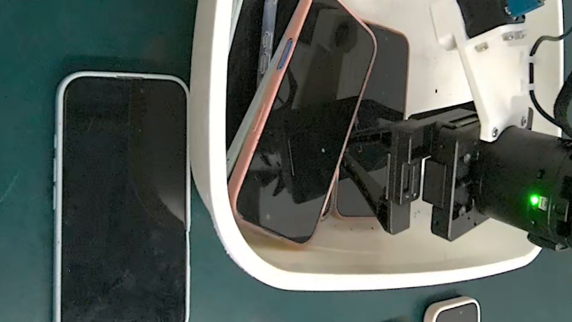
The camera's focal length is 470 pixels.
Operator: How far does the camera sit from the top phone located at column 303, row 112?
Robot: Somewhere near 0.296 m.
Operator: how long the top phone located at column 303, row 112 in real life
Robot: That's around 0.145 m.
